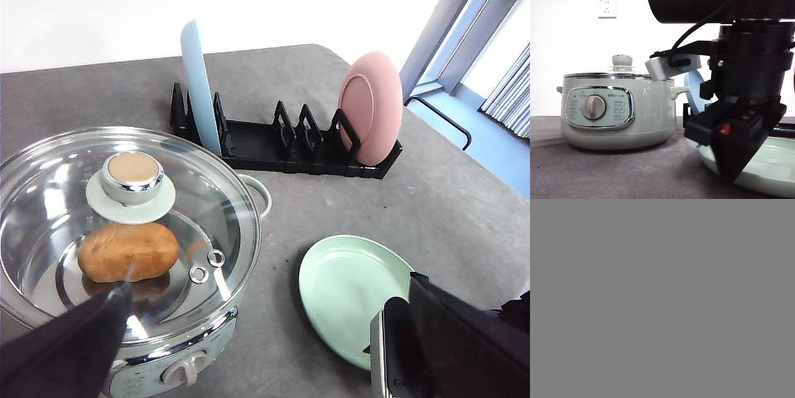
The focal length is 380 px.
In the real scene, the black rack near (281, 145) and the spot at (241, 130) are separated by 8.5 cm, point to point.
From the lens, the table near (464, 208) is about 76.5 cm away.
The depth of the green knob near (131, 183) is 29.8 cm.
The nearer to the camera, of the potato near (129, 251) and the black rack near (281, 145), is the potato.
Comparing the spot at (120, 306) and the spot at (241, 130), the more distant object is the spot at (241, 130).
The spot at (316, 102) lies at roughly 89.0 cm from the camera.
The table near (464, 208) and the spot at (181, 135) sit about 57.1 cm from each other.
Looking through the camera, the spot at (213, 270) is about 31.9 cm away.
